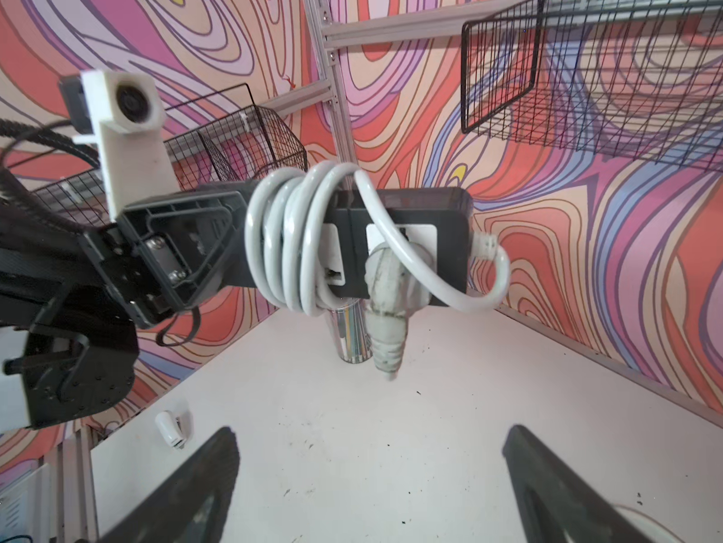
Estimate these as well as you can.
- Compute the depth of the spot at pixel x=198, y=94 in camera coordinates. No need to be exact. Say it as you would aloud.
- twenty-one inches
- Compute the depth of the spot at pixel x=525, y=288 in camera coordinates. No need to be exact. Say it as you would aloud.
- twenty-three inches
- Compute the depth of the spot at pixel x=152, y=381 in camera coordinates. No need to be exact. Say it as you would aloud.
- twenty-five inches
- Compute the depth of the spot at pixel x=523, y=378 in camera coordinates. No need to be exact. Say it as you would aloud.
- twenty inches
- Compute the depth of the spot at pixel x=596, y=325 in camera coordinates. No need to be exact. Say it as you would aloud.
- twenty inches
